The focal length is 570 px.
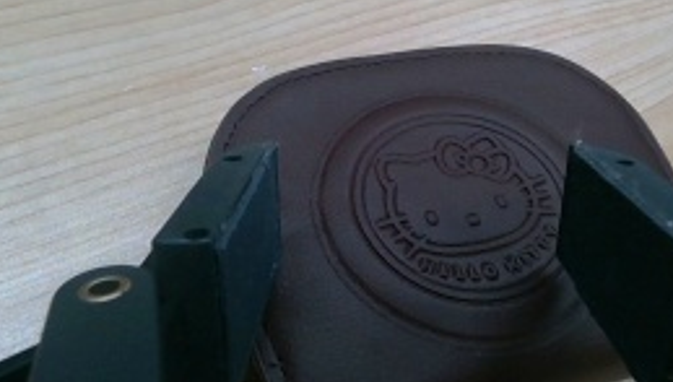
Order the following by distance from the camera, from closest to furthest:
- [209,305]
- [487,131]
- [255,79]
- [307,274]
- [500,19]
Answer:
[209,305] → [307,274] → [487,131] → [255,79] → [500,19]

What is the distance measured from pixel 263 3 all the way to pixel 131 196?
0.279 feet

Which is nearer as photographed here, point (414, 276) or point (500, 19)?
point (414, 276)

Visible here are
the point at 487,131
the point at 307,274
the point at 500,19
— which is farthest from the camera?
the point at 500,19

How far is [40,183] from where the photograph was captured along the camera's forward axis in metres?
0.143

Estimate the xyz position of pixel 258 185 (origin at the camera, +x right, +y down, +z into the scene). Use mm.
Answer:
(-11, -1, 84)

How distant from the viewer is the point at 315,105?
0.134 meters

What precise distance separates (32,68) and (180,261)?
124 millimetres

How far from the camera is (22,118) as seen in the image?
15.3cm

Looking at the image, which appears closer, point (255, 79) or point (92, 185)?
point (92, 185)

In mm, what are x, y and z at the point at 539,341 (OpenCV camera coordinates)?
(39, 29, 108)

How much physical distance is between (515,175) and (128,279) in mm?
89

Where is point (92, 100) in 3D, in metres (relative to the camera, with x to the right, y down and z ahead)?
(-0.068, -0.026, 0.159)

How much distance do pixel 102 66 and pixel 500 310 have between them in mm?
130

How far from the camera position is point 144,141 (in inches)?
6.05

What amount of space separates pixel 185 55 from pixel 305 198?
0.080 metres

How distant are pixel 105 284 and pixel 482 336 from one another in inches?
2.69

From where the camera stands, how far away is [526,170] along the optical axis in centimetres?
12.9

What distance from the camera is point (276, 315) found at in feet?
0.348

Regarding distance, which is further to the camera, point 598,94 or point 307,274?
point 598,94

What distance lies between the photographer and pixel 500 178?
0.126 metres

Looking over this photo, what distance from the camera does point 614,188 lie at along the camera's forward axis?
0.265ft

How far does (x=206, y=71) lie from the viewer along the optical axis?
171 mm
